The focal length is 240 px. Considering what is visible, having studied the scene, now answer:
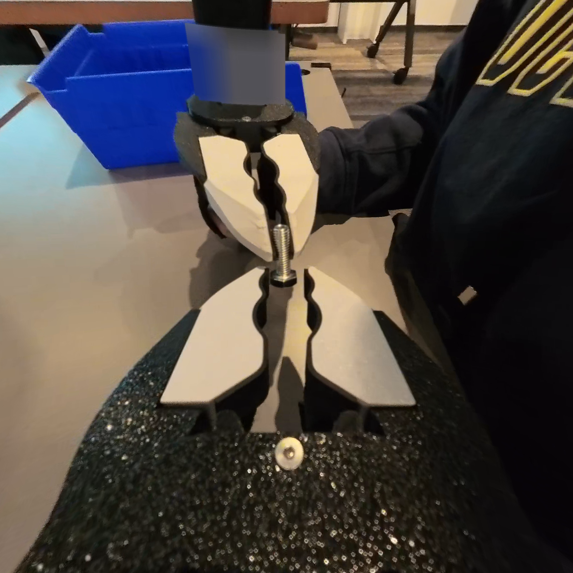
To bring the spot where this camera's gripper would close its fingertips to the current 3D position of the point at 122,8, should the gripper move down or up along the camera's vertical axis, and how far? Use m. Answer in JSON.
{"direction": "up", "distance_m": 0.547}

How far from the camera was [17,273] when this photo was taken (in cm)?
24.2

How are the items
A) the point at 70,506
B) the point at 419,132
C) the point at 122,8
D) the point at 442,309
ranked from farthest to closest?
the point at 122,8, the point at 419,132, the point at 442,309, the point at 70,506

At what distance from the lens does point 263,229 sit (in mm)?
116

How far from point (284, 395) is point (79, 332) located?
18.6 centimetres

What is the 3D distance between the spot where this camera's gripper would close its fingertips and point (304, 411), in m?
0.108

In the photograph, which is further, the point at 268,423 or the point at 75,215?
the point at 75,215

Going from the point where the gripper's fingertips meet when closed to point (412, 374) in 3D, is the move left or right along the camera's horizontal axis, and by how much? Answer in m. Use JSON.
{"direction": "right", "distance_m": 0.037}

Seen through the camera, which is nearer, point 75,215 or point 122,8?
point 75,215

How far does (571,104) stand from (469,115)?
2.69 inches

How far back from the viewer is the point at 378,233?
0.904 feet

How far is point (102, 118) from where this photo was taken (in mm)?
279

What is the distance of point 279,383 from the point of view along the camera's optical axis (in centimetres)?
18.9

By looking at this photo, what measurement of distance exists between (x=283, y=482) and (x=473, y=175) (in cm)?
20.6

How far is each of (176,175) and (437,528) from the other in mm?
392

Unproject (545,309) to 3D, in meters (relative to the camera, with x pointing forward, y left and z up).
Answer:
(0.121, -0.130, -0.012)

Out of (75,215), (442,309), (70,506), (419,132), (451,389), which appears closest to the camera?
(70,506)

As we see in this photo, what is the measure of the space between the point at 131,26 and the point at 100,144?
211mm

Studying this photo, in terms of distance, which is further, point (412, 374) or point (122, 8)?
point (122, 8)

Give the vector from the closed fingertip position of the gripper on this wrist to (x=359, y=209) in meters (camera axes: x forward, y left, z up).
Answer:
(0.149, -0.089, 0.084)

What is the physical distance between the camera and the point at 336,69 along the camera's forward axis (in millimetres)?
2360

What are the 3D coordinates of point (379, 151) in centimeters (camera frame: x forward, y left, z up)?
(26.2, -10.1, 14.8)

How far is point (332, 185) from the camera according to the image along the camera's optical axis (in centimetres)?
26.7

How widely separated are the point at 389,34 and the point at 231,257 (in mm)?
4190

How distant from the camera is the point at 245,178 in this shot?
0.130 meters

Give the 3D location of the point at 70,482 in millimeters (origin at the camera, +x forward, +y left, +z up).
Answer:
(49, 44, -40)

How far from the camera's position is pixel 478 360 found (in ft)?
0.531
